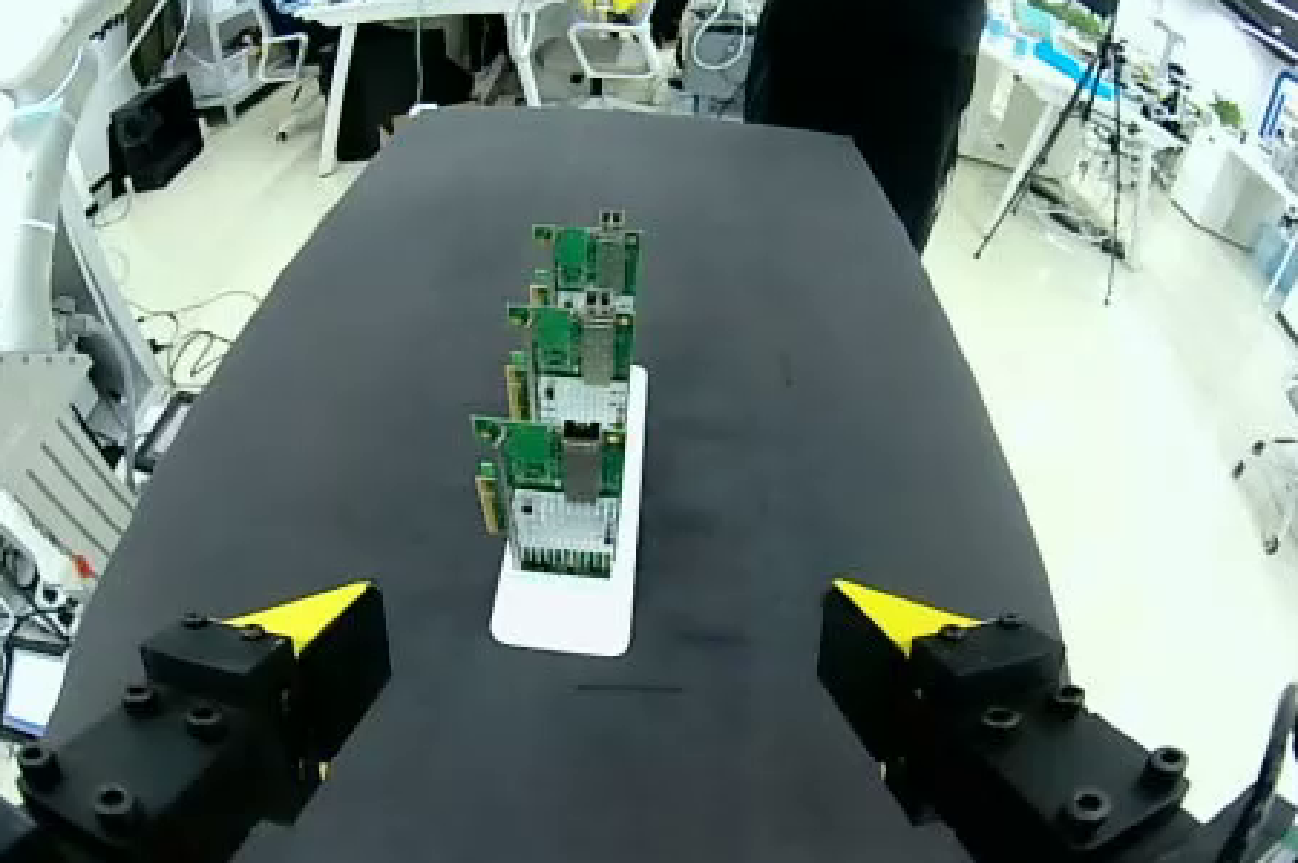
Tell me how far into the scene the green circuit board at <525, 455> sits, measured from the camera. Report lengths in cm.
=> 25.2 centimeters.
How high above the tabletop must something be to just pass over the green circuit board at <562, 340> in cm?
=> 14.6 centimeters.
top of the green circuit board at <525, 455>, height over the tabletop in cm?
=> 15.1 centimeters.
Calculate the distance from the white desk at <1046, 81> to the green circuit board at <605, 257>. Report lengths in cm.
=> 247.8 centimeters.
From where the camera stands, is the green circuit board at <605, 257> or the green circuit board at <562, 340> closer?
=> The green circuit board at <562, 340>.
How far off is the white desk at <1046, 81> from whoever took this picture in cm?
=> 177.7 centimeters.
